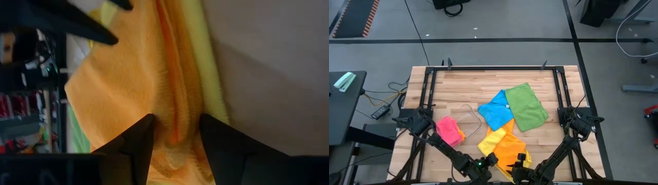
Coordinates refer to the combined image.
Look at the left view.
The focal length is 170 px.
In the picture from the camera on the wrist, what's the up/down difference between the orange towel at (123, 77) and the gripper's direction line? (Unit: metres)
Just 0.016 metres up.
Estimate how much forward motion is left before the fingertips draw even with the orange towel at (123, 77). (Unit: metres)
0.056 metres along the approach axis.
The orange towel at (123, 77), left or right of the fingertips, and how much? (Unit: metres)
My estimate is 0.050 metres to the left.
